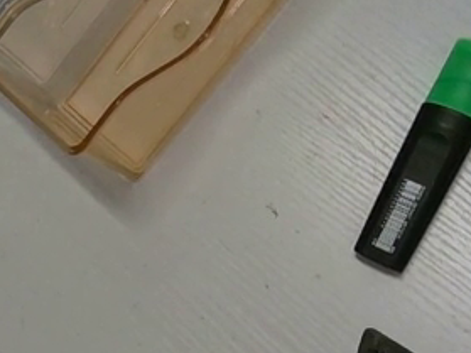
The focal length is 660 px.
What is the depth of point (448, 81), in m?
0.28
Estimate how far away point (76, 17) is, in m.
0.37
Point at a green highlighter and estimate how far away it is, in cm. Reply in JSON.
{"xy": [434, 156], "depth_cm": 28.4}
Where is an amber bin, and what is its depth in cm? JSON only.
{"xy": [166, 7], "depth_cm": 35.4}
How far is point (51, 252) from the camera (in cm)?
35.8
